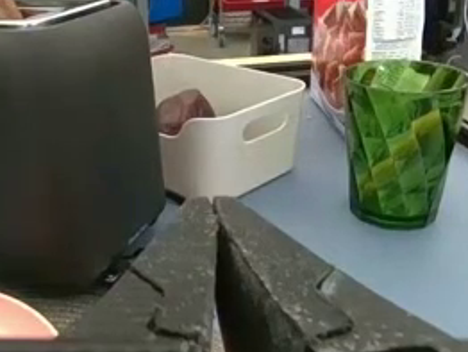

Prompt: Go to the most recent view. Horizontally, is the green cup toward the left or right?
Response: right

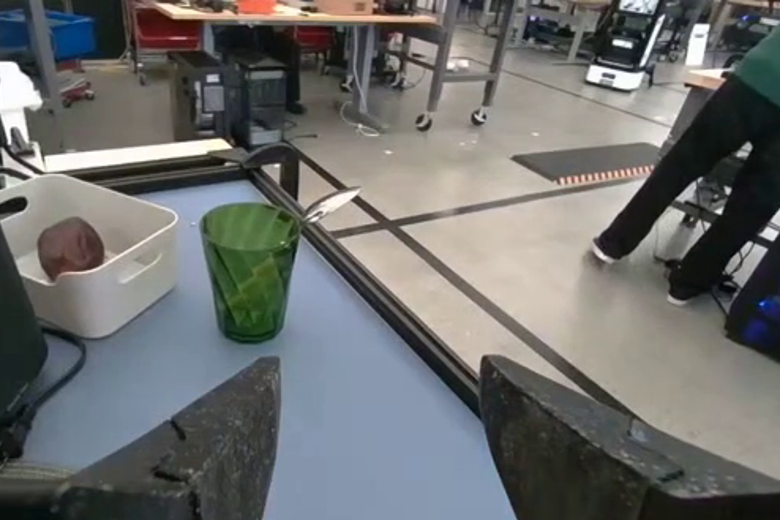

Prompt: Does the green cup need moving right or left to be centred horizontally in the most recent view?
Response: right

